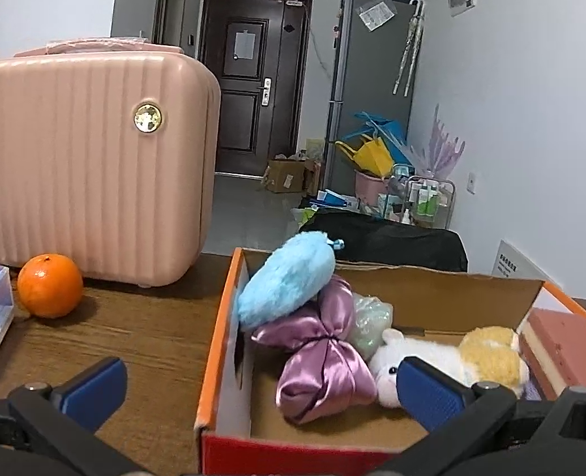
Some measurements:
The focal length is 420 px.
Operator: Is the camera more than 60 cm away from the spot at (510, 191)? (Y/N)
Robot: Y
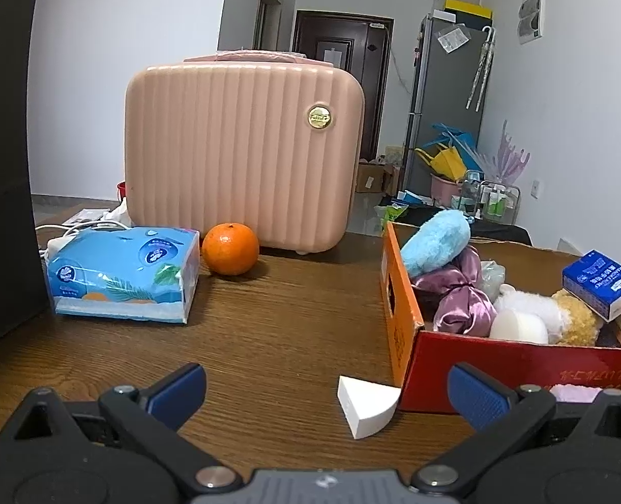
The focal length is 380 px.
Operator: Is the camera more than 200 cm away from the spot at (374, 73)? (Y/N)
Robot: Y
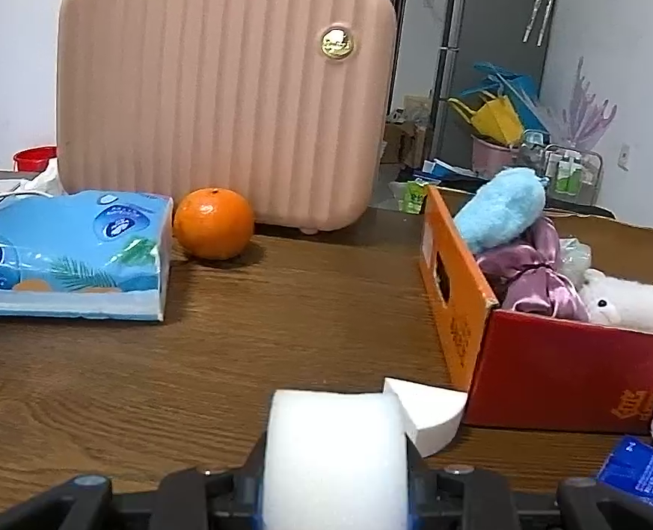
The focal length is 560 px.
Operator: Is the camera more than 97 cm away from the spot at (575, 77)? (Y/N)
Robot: Y
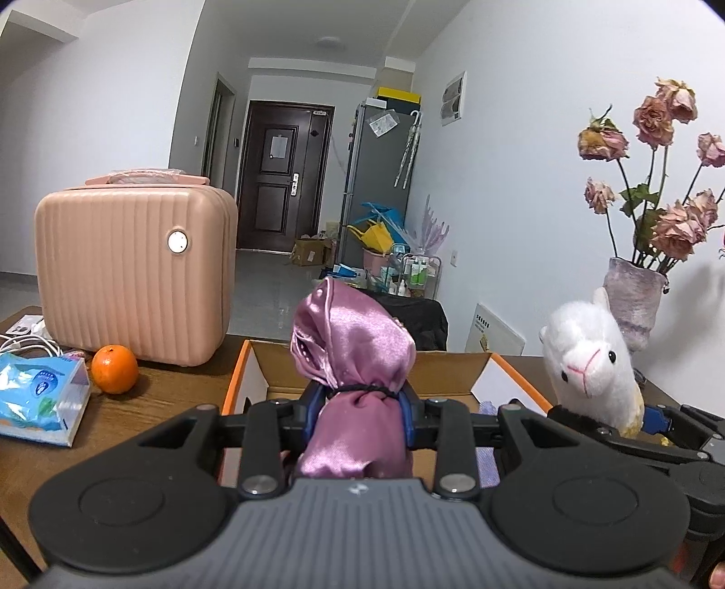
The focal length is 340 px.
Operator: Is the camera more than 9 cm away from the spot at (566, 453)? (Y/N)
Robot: N
